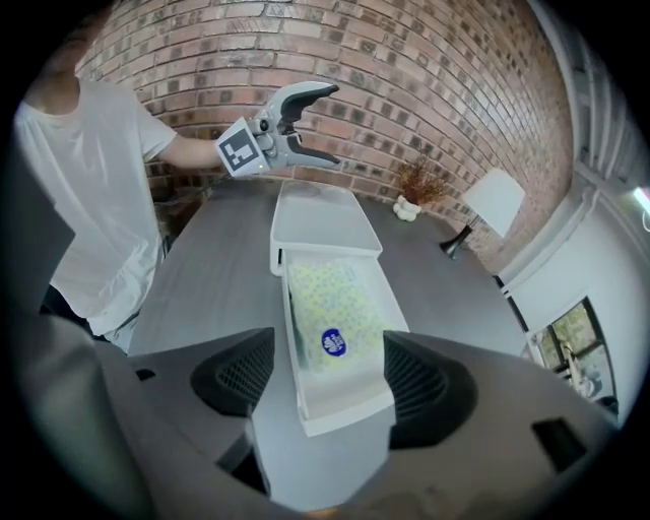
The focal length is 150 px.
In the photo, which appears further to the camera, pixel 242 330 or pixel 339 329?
pixel 242 330

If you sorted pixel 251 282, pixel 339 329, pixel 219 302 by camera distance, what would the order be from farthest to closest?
pixel 251 282 > pixel 219 302 > pixel 339 329

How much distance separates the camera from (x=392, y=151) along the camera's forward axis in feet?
1.659

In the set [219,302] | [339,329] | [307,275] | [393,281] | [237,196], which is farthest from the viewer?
[237,196]

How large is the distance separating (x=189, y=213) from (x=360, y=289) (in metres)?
0.752

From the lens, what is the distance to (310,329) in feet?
0.473

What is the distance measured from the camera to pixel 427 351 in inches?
2.17

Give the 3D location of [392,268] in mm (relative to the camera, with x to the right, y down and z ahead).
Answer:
(171, 28, 378)

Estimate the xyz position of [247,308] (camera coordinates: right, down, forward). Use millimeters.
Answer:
(-125, 80, 221)

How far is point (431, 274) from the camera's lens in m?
0.405

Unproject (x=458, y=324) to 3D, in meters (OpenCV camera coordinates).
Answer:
(0.334, 0.169, 0.299)

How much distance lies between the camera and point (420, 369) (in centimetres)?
5.4

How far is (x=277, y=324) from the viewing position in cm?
21.9

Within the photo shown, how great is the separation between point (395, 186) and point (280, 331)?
710mm

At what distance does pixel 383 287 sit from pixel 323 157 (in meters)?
0.235

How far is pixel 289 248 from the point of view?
23.0 centimetres

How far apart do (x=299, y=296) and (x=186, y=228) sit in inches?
13.60

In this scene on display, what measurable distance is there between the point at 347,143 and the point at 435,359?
0.621 meters

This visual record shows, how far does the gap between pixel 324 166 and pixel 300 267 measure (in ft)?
0.571

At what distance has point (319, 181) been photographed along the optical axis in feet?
1.867

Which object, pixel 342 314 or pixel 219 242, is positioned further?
pixel 219 242

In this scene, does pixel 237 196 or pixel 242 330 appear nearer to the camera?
pixel 242 330

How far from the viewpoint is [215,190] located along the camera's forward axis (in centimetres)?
41.8
